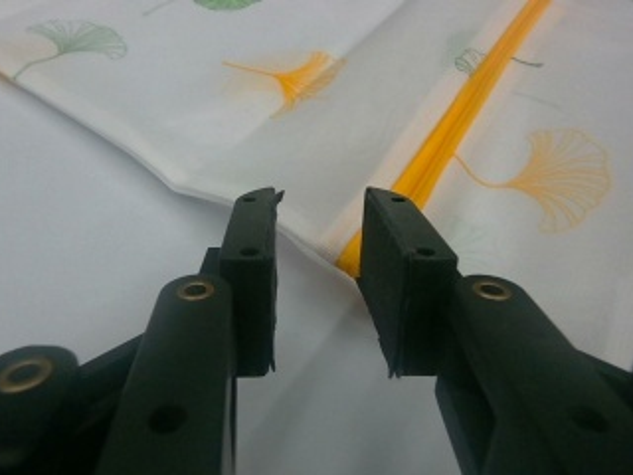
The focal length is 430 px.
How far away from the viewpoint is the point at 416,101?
200 mm

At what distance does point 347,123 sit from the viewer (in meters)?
0.190

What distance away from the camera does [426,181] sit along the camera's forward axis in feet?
0.569

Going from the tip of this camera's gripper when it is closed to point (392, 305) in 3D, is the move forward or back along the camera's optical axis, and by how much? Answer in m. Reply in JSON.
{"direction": "back", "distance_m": 0.024}

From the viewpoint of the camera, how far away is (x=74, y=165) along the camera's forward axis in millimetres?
172

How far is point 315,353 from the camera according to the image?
133mm

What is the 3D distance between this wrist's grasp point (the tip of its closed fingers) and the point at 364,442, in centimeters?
5.1

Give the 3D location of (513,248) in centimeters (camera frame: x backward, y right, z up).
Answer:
(-15.8, 7.1, -0.4)

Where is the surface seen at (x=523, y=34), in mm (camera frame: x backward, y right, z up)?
(-239, 112, 111)

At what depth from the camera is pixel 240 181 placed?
6.63 inches

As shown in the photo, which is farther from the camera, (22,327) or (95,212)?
(95,212)

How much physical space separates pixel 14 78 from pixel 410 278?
8.68 inches

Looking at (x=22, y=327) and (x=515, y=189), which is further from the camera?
(x=515, y=189)

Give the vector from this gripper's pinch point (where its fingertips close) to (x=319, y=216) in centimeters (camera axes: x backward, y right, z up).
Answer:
(-4.5, -0.2, 1.5)

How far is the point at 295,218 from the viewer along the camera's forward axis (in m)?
0.155

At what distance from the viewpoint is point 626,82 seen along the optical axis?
219 mm

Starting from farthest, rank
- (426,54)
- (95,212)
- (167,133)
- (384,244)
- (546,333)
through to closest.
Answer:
(426,54)
(167,133)
(95,212)
(384,244)
(546,333)

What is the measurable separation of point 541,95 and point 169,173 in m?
0.175

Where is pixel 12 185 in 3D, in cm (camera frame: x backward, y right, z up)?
(-16.5, -12.2, 2.1)

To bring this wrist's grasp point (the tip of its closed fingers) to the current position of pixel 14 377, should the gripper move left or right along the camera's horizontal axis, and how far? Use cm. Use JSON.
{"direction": "left", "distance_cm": 4.5}

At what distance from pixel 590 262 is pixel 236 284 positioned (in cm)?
13.7

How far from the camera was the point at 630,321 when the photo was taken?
147 millimetres

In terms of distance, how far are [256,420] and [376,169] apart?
105 millimetres

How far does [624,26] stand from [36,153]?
1.024 ft

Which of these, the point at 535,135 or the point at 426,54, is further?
the point at 426,54

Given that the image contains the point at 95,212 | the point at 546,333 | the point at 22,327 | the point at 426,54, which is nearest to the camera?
the point at 546,333

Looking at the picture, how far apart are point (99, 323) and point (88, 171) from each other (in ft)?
0.231
